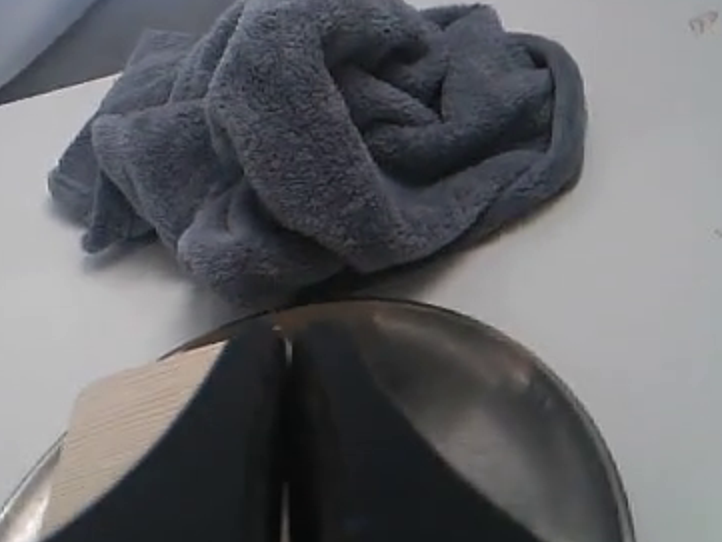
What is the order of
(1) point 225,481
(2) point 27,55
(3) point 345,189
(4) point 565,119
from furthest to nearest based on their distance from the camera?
(2) point 27,55 → (4) point 565,119 → (3) point 345,189 → (1) point 225,481

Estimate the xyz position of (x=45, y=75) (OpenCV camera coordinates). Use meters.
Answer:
(-0.343, -0.212, 1.034)

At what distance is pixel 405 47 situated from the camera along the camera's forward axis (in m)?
0.484

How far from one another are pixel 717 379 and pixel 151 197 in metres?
0.290

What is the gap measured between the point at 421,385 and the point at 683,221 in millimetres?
139

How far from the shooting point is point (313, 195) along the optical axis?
42.6 centimetres

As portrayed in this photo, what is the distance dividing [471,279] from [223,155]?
0.137 meters

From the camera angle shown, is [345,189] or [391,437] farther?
[345,189]

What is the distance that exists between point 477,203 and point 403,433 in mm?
382

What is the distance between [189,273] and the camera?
54.1 centimetres

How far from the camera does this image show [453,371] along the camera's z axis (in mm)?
418

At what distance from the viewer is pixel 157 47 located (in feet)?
2.329

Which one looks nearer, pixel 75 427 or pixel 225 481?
pixel 225 481

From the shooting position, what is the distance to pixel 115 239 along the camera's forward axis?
1.862 ft

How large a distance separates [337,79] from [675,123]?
0.171 meters

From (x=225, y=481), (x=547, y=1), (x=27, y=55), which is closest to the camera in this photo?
(x=225, y=481)

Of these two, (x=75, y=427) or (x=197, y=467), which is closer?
(x=197, y=467)

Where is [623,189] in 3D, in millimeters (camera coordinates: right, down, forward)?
(123, -39, 477)

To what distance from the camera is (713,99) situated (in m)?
0.501

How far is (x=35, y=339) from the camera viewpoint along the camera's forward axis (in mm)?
542

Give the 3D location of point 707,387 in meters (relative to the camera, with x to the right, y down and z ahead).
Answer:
(0.127, 0.042, 0.385)

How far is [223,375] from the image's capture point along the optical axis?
0.102 metres

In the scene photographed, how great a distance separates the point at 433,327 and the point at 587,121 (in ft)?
0.523
